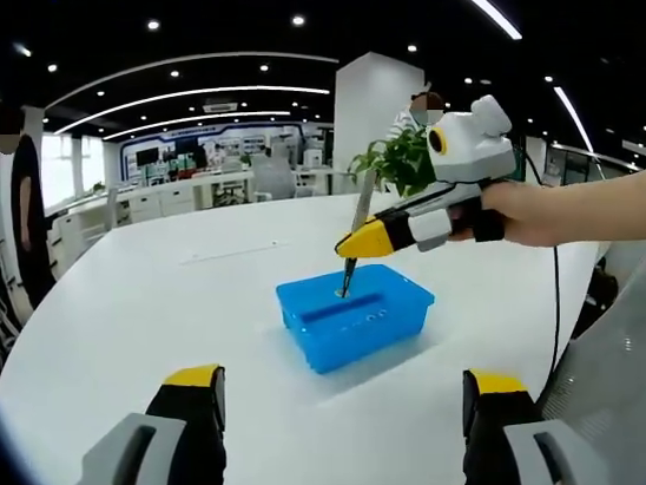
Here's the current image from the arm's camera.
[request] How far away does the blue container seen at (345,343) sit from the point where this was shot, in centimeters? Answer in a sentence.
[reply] Seen from the camera, the blue container seen at (345,343) lies at a depth of 23.2 cm.
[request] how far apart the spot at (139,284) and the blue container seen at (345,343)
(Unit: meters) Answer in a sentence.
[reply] The vector from the spot at (139,284) to the blue container seen at (345,343) has a length of 0.434 m.
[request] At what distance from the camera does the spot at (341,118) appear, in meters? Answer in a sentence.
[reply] The distance from the camera to the spot at (341,118) is 3.384 m.
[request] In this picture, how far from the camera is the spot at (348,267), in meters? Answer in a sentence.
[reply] From where the picture was taken, the spot at (348,267) is about 0.227 m away.
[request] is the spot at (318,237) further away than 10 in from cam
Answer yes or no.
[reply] yes
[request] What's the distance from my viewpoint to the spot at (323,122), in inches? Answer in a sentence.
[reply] The distance from the camera to the spot at (323,122) is 190.5 in.
